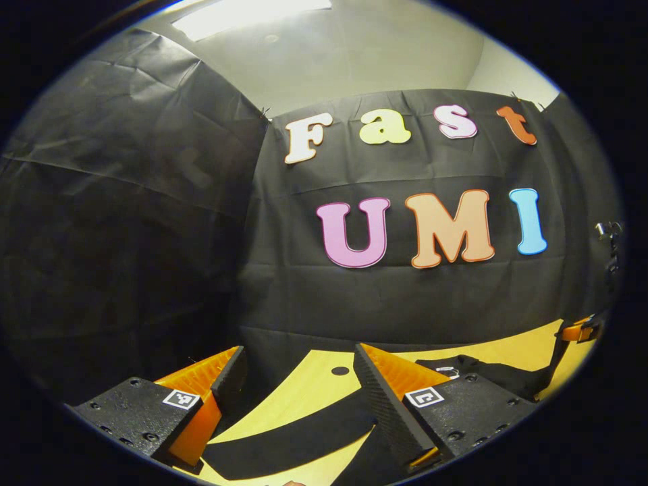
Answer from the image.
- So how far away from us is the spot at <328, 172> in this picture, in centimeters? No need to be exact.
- 91 cm
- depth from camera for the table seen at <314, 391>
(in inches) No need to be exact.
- 16 in
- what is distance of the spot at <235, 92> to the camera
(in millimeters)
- 706 mm
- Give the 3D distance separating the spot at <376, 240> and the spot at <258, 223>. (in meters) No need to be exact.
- 0.56 m
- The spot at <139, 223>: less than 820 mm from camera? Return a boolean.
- True
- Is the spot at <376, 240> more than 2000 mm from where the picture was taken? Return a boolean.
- False
